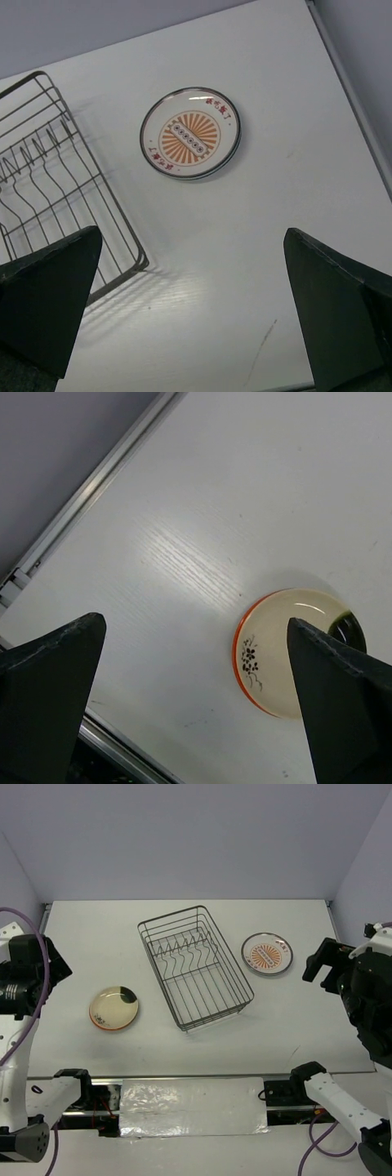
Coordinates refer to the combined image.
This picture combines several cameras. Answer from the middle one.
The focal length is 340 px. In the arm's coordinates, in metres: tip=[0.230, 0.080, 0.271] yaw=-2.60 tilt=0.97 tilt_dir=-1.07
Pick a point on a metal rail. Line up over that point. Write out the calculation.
Metal rail: at (96, 479)
Spot straight below the gripper: (190, 617)
Offset right in the picture: about -0.120 m
Offset up in the picture: about 0.171 m
Picture right, in the arm's axes = (cos(yaw), sin(yaw)) = (cos(-2.60), sin(-2.60)) = (-0.857, -0.516)
Picture up, in the arm's axes = (-sin(yaw), cos(yaw)) = (0.516, -0.857)
Move = offset right * picture right + offset up * picture up = -0.120 * (-0.857, -0.516) + 0.171 * (0.516, -0.857) = (0.191, -0.085) m
Target = tip + move = (0.230, 0.080) + (0.191, -0.085) = (0.421, -0.005) m
Length of the move = sqrt(0.191^2 + (-0.085)^2) = 0.209 m
Lined up before the move (within 0.02 m)? 0.209 >= 0.02, so no
